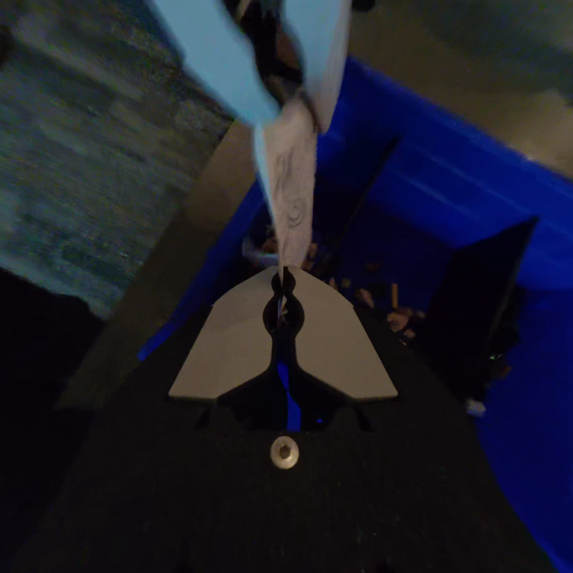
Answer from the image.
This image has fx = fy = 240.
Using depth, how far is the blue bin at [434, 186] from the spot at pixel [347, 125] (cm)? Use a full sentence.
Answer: The distance of the blue bin at [434, 186] from the spot at pixel [347, 125] is about 8.4 cm.
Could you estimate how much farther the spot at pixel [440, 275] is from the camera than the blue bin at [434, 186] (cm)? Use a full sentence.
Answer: The difference in camera distance, the spot at pixel [440, 275] minus the blue bin at [434, 186], is 4.9 cm.
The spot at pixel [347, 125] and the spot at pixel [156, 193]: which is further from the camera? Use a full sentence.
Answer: Comparing the spot at pixel [156, 193] and the spot at pixel [347, 125], the more distant object is the spot at pixel [156, 193].
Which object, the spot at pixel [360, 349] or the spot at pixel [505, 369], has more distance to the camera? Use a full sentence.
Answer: Of the pair the spot at pixel [360, 349] and the spot at pixel [505, 369], the one farther out is the spot at pixel [505, 369].
